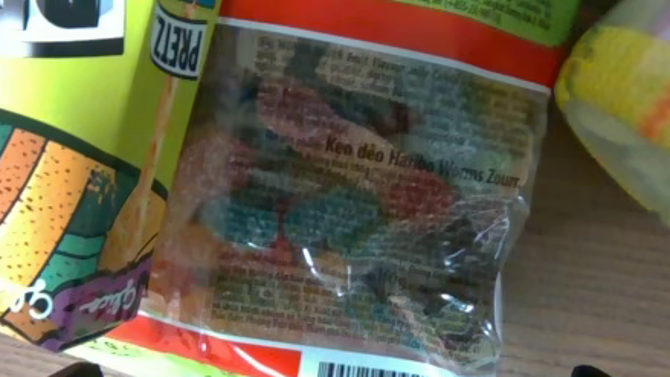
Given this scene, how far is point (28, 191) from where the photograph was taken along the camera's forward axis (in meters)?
0.08

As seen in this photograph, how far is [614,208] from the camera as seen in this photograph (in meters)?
0.12

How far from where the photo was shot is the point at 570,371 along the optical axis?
13.0 centimetres

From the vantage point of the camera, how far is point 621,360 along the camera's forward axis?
0.418 ft

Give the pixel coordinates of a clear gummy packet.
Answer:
[356, 232]

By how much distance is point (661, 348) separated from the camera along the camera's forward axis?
0.412 feet

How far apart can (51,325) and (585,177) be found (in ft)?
0.39

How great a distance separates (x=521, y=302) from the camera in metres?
0.13

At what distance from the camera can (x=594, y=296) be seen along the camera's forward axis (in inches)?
4.95

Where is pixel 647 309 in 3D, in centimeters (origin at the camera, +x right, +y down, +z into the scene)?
(8.0, 3.1, 12.4)

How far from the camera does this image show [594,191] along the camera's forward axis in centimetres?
12.2

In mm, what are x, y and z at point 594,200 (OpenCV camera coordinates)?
(64, 3, 122)

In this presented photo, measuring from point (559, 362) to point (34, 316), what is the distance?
0.12 m

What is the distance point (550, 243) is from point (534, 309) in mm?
18
